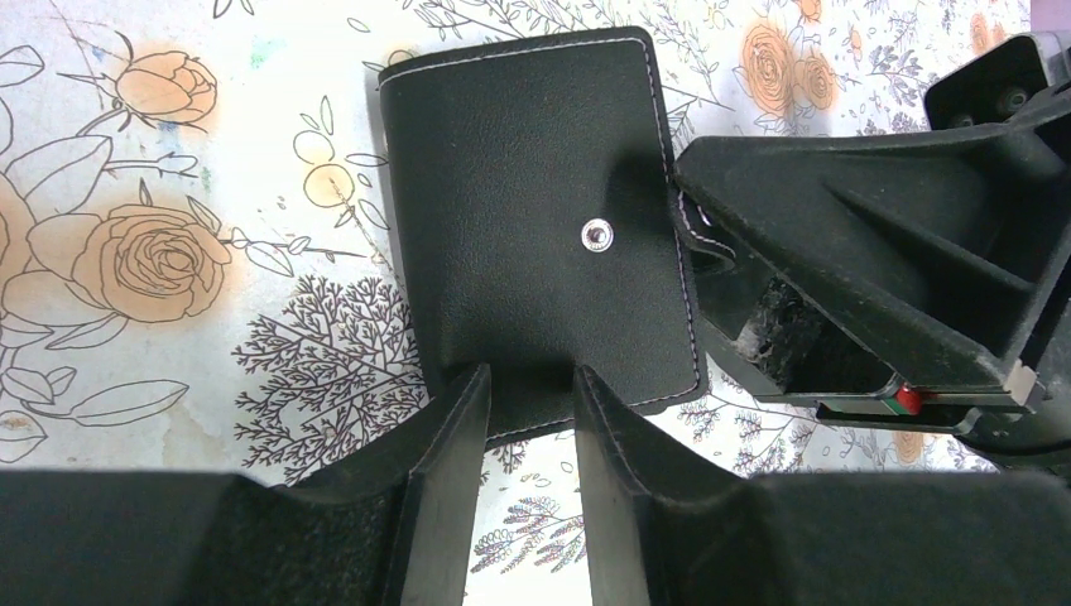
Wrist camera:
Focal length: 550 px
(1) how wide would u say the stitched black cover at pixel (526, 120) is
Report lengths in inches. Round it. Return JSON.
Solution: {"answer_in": 3}
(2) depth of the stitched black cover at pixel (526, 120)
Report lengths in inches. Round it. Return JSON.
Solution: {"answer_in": 6}
